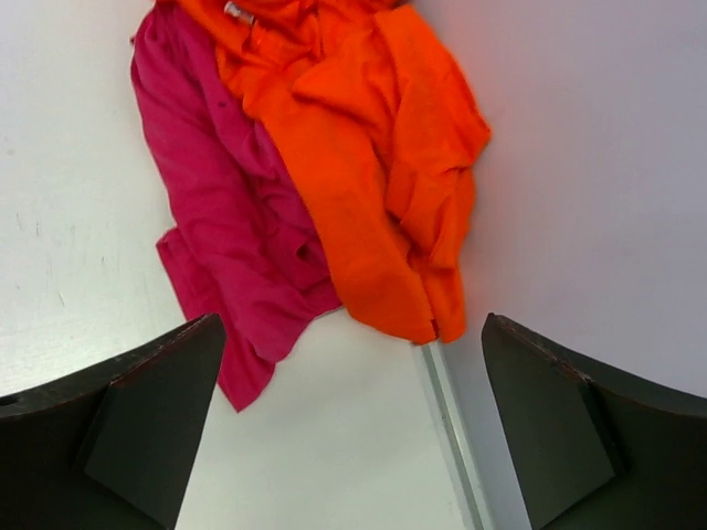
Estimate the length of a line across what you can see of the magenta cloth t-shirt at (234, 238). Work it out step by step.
Actual span ≈ 28.8 cm
Edges: (139, 28), (287, 354)
Apparent span = √((287 - 139)² + (354 - 28)²) = 358 px
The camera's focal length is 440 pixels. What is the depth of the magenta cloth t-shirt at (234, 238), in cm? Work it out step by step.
Depth = focal length · actual span / apparent span = 440 · 28.8 / 358 = 35.4 cm
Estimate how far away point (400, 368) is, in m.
0.39
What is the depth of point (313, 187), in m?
0.31
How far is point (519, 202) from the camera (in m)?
0.34
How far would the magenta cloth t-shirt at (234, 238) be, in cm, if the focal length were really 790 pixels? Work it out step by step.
Depth = focal length · actual span / apparent span = 790 · 28.8 / 358 = 63.6 cm
